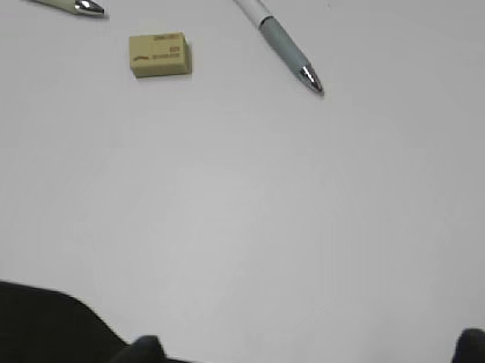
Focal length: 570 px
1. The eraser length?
35 mm.
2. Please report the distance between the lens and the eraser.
328 mm.
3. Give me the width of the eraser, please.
23 mm.
